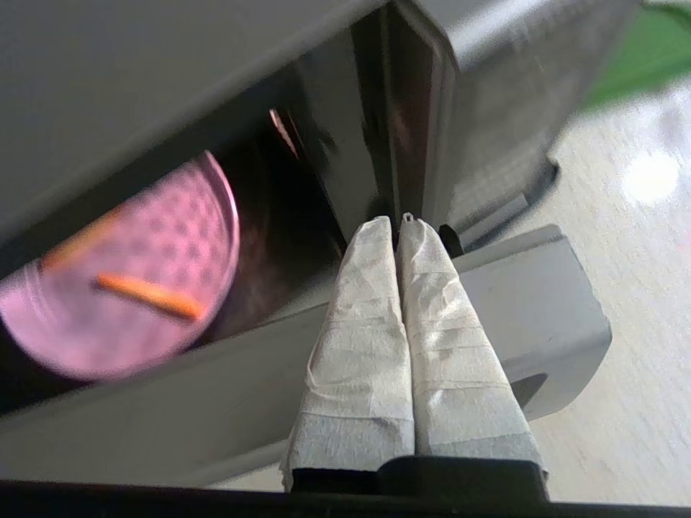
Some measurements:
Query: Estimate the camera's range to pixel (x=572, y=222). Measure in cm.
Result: approximately 39.6cm
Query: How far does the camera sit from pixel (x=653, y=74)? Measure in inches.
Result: approximately 16.5in
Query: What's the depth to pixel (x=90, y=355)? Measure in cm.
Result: approximately 35.7cm
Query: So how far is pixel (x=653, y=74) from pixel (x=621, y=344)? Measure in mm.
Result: approximately 249mm
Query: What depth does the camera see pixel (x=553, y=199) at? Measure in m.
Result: approximately 0.403m
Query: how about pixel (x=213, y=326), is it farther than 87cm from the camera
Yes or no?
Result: no
